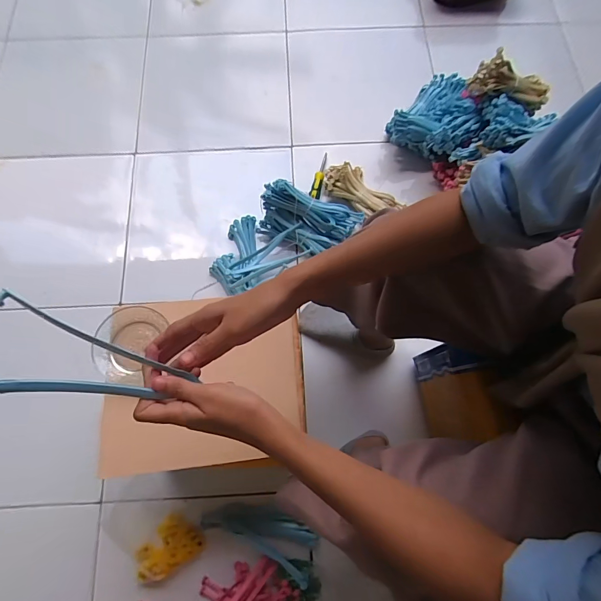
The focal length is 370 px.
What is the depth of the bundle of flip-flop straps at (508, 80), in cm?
79.1
